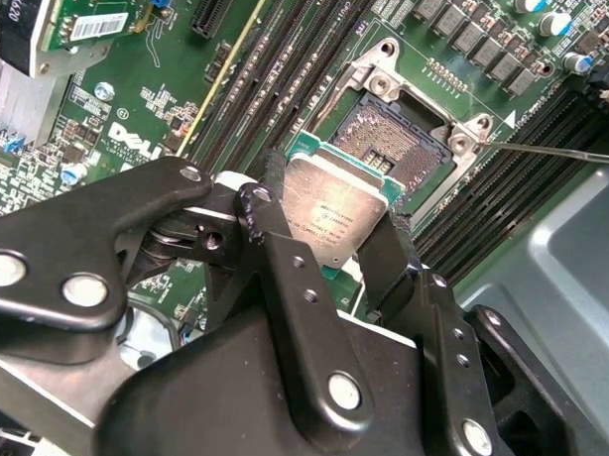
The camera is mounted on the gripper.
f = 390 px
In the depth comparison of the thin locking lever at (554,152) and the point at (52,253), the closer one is the point at (52,253).
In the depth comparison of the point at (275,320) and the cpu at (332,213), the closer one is the point at (275,320).
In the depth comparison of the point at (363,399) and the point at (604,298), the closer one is the point at (363,399).
